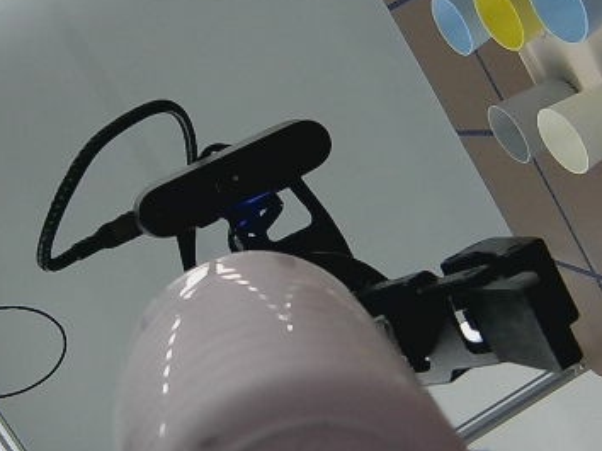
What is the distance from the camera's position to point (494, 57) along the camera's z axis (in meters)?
1.060

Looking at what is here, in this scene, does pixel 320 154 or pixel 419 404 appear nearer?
pixel 419 404

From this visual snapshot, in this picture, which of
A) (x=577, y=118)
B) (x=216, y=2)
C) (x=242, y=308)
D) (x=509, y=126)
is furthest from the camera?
(x=216, y=2)

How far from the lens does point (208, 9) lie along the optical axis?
7.744 ft

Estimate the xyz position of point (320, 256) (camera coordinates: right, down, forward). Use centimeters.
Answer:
(0.7, 1.2, 31.2)

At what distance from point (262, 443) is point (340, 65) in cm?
241.6

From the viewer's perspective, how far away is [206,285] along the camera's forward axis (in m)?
0.174

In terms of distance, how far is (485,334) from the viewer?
26.2 centimetres

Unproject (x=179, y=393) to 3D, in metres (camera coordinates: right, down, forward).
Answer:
(-0.020, 0.028, 0.129)

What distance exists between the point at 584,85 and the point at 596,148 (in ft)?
0.433

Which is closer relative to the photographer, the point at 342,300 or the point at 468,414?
the point at 342,300

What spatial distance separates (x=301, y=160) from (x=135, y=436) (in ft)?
0.678

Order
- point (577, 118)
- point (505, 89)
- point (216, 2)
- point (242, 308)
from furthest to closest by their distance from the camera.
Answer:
point (216, 2) → point (505, 89) → point (577, 118) → point (242, 308)

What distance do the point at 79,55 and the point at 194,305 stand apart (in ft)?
7.513

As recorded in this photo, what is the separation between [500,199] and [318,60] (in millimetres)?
1225

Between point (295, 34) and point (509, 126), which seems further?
point (295, 34)

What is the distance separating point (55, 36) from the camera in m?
2.278

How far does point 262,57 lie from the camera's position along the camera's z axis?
7.932 feet

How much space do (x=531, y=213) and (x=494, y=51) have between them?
0.317m

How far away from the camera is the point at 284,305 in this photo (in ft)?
0.506

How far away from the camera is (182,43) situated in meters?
2.361

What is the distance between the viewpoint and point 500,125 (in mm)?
953

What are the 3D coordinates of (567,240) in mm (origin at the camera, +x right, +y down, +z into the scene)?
(389, 22, 1204)
